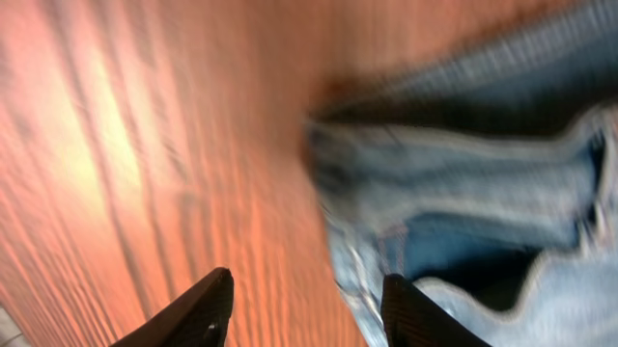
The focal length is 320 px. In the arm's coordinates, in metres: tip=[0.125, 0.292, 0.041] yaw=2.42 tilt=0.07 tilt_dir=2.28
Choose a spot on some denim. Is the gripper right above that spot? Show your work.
Denim: at (464, 155)
Going straight down, the gripper lands at: (300, 197)
Gap right in the picture ≈ 0.071 m
Gap up in the picture ≈ 0.020 m
Picture right, in the arm's axes = (cos(yaw), sin(yaw)) = (cos(2.42), sin(2.42)) = (-0.751, 0.661)
Picture up, in the arm's axes = (-sin(yaw), cos(yaw)) = (-0.661, -0.751)
Move = gap right × picture right + gap up × picture up = 0.071 × (-0.751, 0.661) + 0.020 × (-0.661, -0.751) = (-0.067, 0.032) m
Target = tip + move = (0.125, 0.292) + (-0.067, 0.032) = (0.058, 0.324) m
Length of the move = √((-0.067)² + 0.032²) = 0.074 m
Lined up (within 0.02 m)? 0.074 ≥ 0.02, so no
